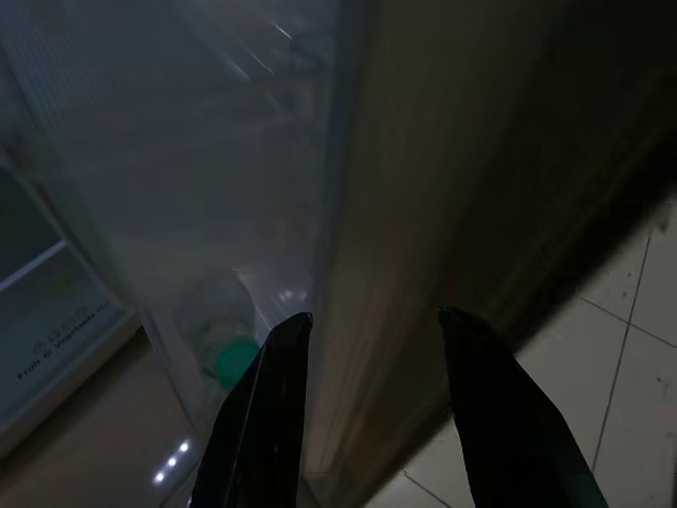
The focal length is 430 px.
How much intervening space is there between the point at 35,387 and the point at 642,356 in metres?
1.15

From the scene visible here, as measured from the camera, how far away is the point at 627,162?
97 mm

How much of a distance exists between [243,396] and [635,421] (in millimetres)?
1025

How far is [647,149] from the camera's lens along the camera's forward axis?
0.305ft

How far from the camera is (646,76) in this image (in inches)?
3.24

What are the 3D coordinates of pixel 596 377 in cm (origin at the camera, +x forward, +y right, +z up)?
(87.7, 53.5, -26.6)

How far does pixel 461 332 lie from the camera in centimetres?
9.5

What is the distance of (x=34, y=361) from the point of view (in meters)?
0.65

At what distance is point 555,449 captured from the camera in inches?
2.67

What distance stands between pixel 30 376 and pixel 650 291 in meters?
1.26

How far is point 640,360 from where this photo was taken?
0.91 m

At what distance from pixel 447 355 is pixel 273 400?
0.04m

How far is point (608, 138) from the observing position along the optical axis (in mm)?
94

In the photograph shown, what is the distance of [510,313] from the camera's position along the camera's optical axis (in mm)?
118

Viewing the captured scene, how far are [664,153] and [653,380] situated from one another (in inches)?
40.64

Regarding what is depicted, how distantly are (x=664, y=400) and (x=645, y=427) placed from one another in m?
0.08

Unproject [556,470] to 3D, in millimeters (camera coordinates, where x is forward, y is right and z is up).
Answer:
(65, 34, -34)

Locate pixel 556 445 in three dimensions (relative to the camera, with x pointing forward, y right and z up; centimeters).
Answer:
(6.9, 3.6, -3.2)
